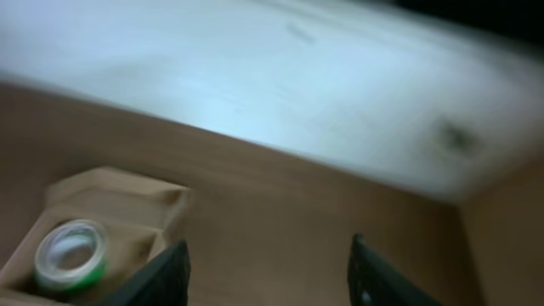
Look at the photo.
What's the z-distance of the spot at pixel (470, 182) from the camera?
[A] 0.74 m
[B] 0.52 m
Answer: A
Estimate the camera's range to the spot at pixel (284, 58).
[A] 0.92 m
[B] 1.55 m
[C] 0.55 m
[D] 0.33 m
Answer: C
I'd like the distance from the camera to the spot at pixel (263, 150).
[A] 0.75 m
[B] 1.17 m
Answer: A
